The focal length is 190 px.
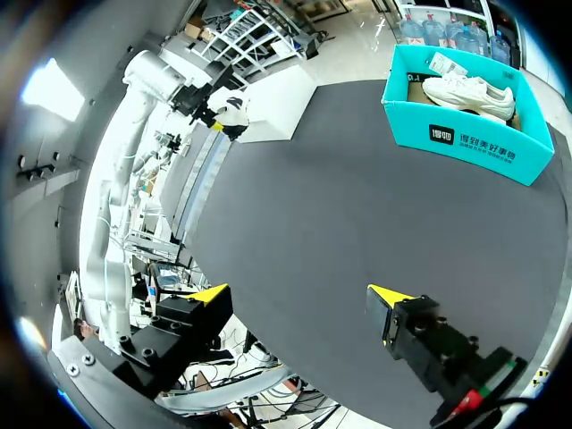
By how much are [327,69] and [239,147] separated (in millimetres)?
2109

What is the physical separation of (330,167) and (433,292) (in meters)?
0.420

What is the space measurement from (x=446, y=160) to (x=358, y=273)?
34.6cm

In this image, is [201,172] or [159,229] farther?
[159,229]

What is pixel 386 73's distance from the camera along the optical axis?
1.380 meters

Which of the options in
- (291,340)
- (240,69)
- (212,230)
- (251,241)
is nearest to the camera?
(291,340)

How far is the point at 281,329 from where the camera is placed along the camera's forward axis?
1.551 feet

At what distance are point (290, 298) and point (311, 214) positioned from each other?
9.38 inches

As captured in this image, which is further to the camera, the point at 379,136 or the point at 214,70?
the point at 214,70

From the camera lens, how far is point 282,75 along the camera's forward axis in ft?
1.944

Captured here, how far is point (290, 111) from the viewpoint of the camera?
1.991ft

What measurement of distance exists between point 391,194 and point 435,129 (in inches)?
7.44

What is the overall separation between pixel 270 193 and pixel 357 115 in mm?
394

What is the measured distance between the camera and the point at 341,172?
495 millimetres

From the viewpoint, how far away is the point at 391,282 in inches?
13.79

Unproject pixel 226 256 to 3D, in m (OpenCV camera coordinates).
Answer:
(-0.294, 0.149, 0.709)

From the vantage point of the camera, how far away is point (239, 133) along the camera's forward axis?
0.543m

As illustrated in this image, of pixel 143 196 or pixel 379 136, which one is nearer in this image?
pixel 379 136

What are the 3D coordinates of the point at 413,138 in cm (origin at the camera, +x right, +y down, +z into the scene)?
(26.6, -19.1, 35.0)

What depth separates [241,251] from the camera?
658 millimetres

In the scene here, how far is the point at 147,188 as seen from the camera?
3205mm

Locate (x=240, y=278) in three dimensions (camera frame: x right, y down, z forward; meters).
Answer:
(-0.209, 0.209, 0.626)

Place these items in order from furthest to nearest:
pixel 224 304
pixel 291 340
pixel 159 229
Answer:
pixel 159 229 → pixel 291 340 → pixel 224 304
